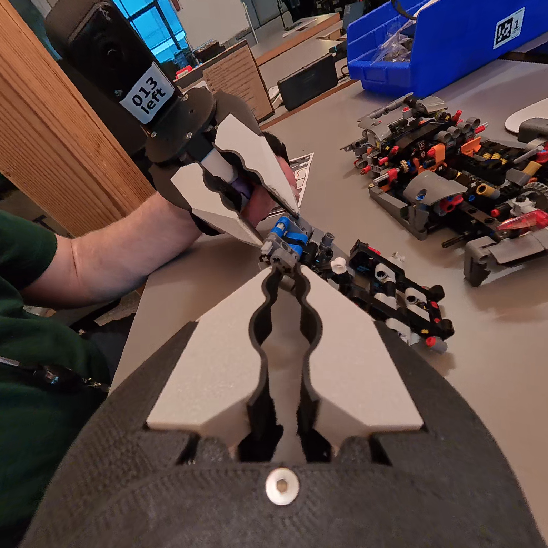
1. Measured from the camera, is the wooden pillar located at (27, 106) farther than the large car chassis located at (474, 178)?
Yes
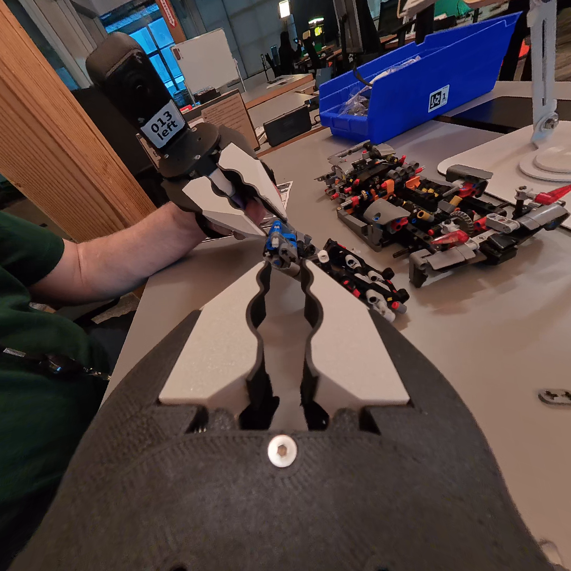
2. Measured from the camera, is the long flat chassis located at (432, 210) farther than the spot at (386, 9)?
No
